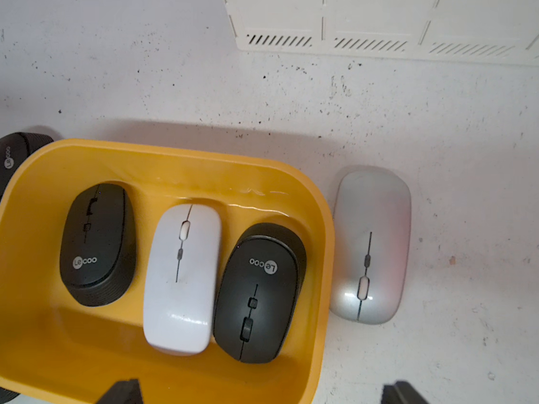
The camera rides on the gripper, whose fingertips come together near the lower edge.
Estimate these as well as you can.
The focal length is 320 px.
Q: Robot self-check: advance 25 cm in gripper direction; still short of the black mouse at 265,269? True or false?
A: False
Q: How far away does the silver-white mouse at 374,195 sit from the point where this was shot (centimetres)?
A: 25.4 cm
Q: Hey, is the hand aimed at the silver-white mouse at 374,195 to within about 4 cm? True or false?
A: False
Q: Need the left-right offset of the black mouse at 265,269 wrt the fingertips. (Unit: centimetres)
A: 0.4 cm left
